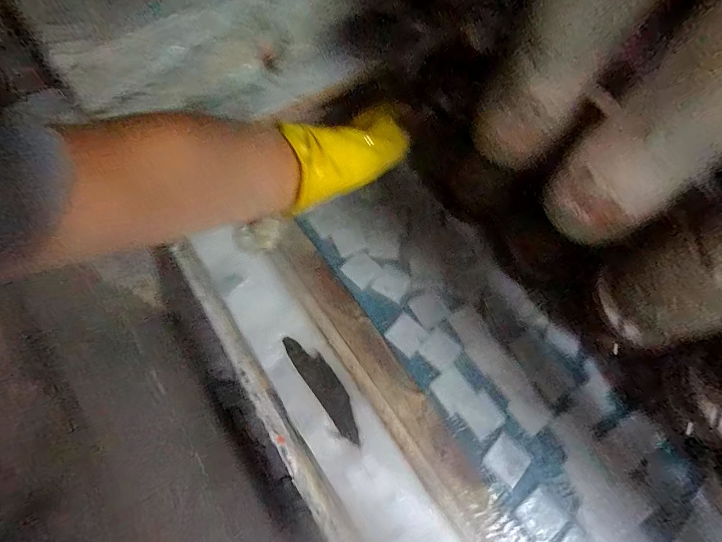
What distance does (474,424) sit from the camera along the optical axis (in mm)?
473

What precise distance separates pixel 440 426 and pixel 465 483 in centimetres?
7.0

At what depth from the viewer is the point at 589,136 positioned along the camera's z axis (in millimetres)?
368

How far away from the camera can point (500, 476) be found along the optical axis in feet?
1.47

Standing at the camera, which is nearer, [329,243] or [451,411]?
[451,411]

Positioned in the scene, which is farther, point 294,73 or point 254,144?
point 294,73

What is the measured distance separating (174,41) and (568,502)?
2.115ft

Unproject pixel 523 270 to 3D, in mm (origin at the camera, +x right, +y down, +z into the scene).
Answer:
(242, 0, 539)

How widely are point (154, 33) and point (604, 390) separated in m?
0.64

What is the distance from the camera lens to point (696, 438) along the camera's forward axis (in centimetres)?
44.9

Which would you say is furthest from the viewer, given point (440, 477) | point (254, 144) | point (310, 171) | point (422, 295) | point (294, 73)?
point (422, 295)

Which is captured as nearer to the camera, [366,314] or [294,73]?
[294,73]

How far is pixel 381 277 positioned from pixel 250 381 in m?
0.25

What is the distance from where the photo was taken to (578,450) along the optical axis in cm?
46.5

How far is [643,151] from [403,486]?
453mm

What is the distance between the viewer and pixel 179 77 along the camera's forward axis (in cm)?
33.6

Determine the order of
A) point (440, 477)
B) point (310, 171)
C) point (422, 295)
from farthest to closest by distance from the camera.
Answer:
point (422, 295), point (440, 477), point (310, 171)

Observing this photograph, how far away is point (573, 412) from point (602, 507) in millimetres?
109

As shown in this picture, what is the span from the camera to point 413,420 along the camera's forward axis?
47.7cm

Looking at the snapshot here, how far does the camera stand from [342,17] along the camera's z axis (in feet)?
1.26

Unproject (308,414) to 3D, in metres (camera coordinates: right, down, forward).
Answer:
(-0.070, 0.192, 0.484)

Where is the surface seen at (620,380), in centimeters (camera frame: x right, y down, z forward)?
(35.2, 14.8, 48.9)

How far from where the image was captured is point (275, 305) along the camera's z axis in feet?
1.75
